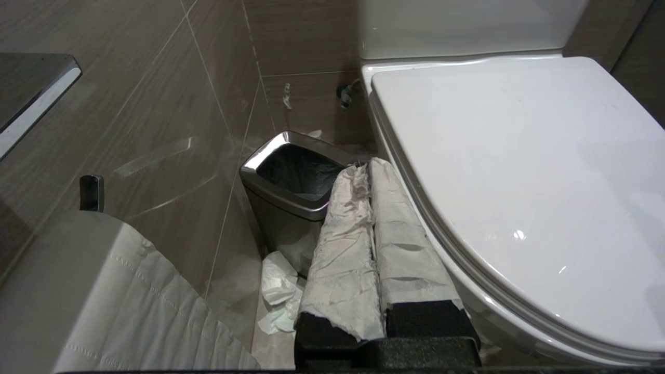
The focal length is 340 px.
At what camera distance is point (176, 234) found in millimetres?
470

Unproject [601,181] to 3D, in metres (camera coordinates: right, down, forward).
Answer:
(0.336, -0.013, 0.416)

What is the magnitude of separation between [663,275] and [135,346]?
0.48 meters

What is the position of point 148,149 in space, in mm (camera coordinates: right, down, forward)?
(-230, -53, 413)

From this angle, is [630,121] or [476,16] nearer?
[630,121]

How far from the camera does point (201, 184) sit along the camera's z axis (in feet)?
1.82

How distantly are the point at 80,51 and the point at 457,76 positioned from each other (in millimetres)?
529

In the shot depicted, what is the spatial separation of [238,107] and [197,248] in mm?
356

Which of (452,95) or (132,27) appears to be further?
(452,95)

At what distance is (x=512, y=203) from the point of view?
411mm

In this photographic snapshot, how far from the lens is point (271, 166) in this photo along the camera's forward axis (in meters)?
0.75

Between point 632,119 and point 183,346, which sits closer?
point 183,346

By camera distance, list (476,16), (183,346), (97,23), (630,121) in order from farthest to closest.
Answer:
1. (476,16)
2. (630,121)
3. (97,23)
4. (183,346)

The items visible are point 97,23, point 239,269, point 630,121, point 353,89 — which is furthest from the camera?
point 353,89

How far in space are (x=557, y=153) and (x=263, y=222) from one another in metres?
0.57

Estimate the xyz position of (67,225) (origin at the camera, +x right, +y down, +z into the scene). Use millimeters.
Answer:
(-159, 20, 198)

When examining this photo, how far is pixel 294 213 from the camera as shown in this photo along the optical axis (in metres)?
0.64

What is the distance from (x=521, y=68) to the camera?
57.6cm

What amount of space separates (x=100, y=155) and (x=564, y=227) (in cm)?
50.9

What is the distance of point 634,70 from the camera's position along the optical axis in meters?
0.82

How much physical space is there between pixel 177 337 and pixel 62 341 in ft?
0.33

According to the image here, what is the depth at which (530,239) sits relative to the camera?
1.243 feet

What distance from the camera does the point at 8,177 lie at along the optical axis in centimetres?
23.9
